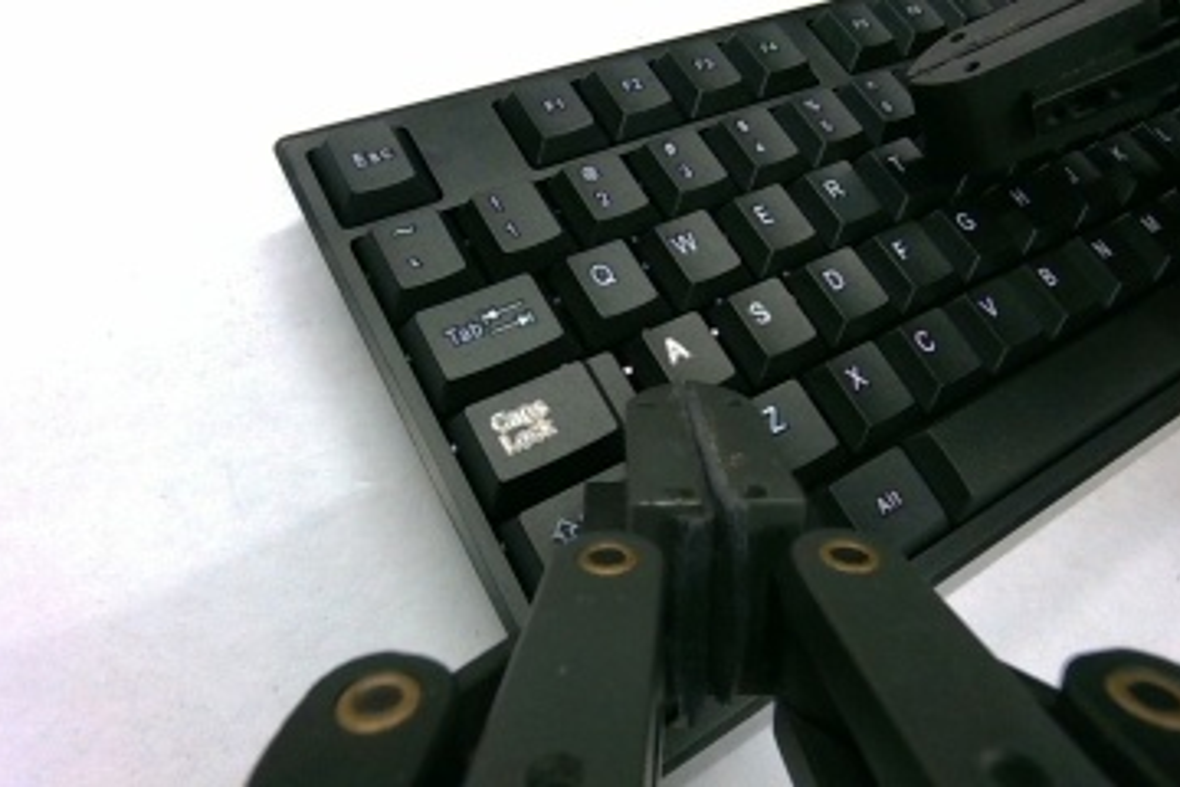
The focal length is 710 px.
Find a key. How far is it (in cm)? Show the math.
Location: (535, 434)
Edges: (468, 469), (605, 406)
Size in pixels = √((605 - 468)² + (469 - 406)²) = 151 px
Physical size ≈ 2.4 cm
Depth = focal length · physical size / size in pixels = 710 · 2.4 / 151 = 11.3 cm
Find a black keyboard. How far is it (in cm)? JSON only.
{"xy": [647, 218], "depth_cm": 14.0}
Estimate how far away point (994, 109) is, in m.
0.136
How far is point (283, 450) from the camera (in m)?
0.126
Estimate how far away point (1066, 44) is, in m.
0.127
